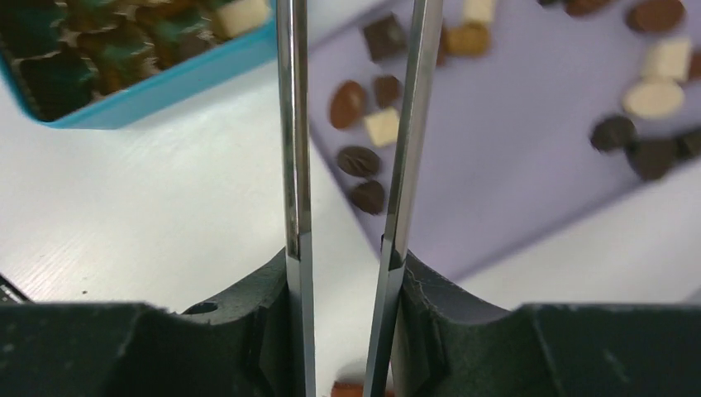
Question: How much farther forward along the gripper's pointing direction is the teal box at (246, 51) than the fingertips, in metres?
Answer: 0.141

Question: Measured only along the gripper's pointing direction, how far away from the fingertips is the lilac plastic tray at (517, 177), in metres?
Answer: 0.111

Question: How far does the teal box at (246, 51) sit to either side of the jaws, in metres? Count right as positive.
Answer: -0.065

